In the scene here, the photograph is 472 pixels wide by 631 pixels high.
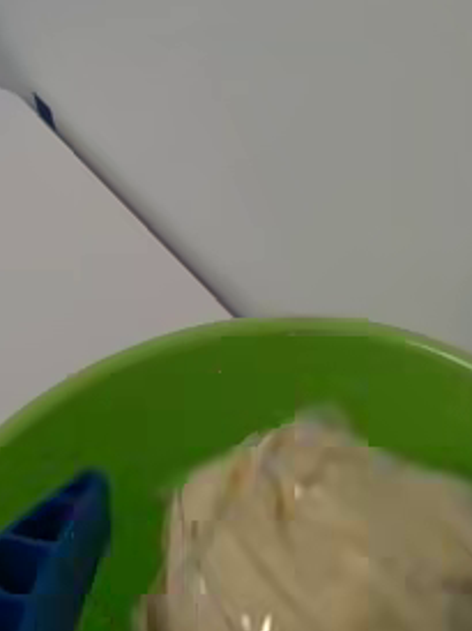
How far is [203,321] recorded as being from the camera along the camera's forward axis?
20.19 inches

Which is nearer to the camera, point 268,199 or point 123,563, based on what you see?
point 123,563

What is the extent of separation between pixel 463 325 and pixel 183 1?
0.647ft

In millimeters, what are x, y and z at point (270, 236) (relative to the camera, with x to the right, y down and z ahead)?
(18, -41, 457)

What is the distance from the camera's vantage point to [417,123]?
31.5 centimetres

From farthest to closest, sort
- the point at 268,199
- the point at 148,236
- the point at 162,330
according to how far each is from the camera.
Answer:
1. the point at 148,236
2. the point at 162,330
3. the point at 268,199

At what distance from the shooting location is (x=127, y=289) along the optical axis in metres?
0.531

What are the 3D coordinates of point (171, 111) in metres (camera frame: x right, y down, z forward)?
(-0.034, -0.109, 0.481)

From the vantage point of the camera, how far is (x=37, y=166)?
0.604 m

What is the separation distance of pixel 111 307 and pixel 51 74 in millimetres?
188

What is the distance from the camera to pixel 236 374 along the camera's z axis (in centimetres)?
23.1

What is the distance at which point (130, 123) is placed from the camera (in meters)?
0.538

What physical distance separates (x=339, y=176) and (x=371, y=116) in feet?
0.145

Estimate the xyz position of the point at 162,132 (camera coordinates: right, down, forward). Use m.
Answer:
(-0.041, -0.103, 0.505)

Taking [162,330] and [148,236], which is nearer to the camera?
[162,330]

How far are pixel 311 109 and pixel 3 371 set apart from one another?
9.10 inches

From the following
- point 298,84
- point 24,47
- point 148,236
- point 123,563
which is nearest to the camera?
point 123,563

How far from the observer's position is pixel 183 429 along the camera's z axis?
0.779ft

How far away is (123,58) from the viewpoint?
0.500 metres

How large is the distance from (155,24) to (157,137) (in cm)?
7.9

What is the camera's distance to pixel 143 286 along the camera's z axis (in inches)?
20.95

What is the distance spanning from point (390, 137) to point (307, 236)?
0.327 feet
